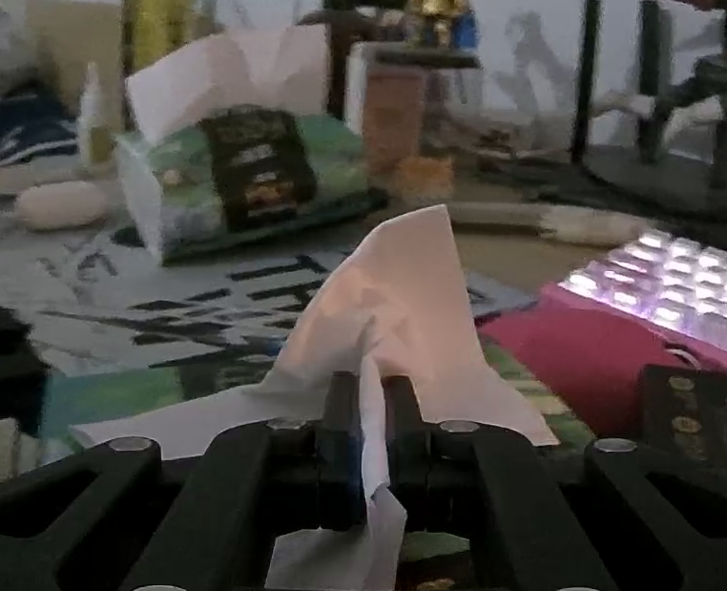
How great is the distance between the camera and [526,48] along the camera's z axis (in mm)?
714

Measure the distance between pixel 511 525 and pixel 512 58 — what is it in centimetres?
73.2

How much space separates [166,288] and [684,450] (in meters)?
0.263

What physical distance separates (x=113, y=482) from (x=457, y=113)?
0.677 metres

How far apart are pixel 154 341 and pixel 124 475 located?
23.8 cm

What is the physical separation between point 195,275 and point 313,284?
0.064m

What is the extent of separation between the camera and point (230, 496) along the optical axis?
0.252 feet

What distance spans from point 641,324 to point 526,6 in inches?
20.24

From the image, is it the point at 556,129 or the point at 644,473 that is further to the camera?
the point at 556,129

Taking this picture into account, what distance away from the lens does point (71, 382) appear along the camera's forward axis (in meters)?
0.182

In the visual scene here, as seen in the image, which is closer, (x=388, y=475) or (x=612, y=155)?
(x=388, y=475)

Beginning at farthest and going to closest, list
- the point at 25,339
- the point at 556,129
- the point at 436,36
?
1. the point at 556,129
2. the point at 436,36
3. the point at 25,339

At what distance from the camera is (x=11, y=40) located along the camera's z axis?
168.0 centimetres

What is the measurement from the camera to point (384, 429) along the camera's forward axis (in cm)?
10.8

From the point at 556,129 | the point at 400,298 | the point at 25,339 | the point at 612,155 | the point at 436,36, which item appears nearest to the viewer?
the point at 400,298

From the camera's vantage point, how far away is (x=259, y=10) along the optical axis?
105.4cm

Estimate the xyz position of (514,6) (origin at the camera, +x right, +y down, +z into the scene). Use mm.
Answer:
(162, -307, 708)

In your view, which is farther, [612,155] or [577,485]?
[612,155]

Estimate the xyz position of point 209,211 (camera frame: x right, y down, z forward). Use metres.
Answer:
(-0.083, -0.045, 0.379)

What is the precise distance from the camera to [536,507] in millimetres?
75

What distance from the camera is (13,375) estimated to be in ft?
0.597

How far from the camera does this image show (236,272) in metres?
0.382

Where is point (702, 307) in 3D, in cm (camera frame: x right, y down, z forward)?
(15.6, 0.8, 30.4)
